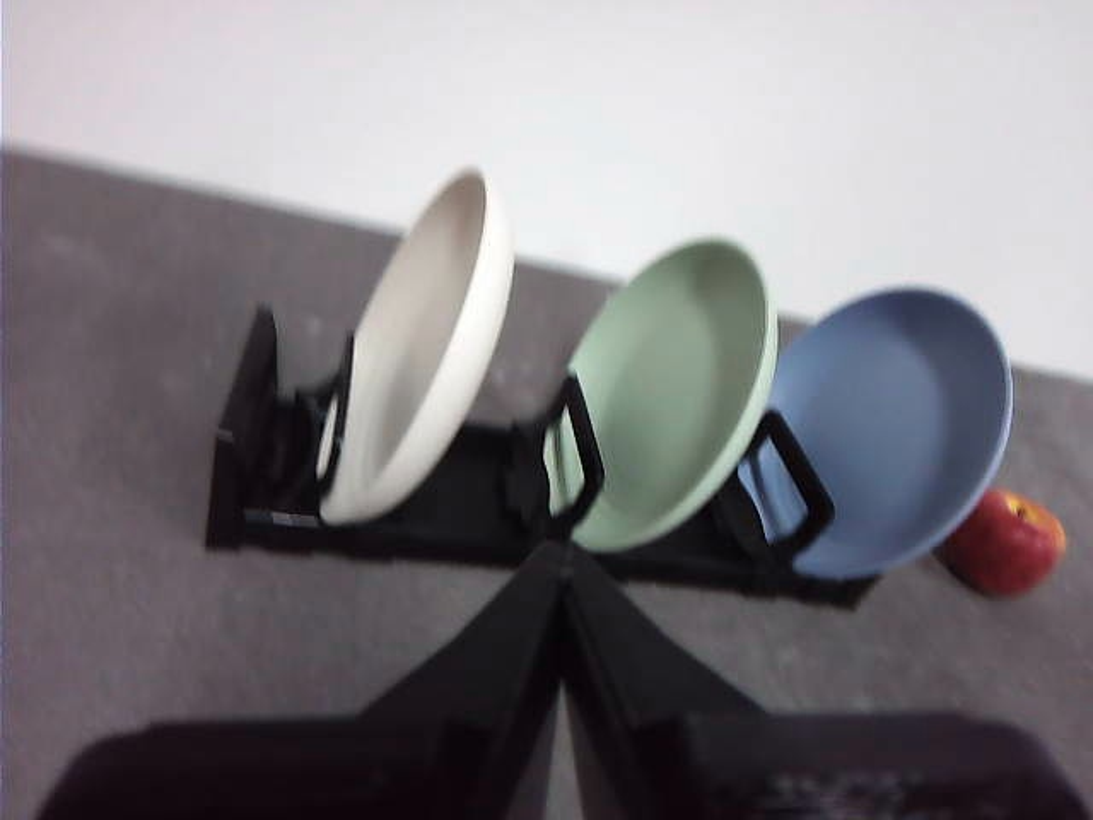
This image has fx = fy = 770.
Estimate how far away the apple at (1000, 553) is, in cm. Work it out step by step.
Actual size ≈ 7.9 cm
Edges: (970, 589), (1042, 506)
Apparent size = √((1042 - 970)² + (589 - 506)²) = 110 px
Depth = focal length · actual size / apparent size = 770 · 7.9 / 110 = 55.3 cm
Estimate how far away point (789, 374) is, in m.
0.575
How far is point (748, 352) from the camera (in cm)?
40.3
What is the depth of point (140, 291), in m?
0.547
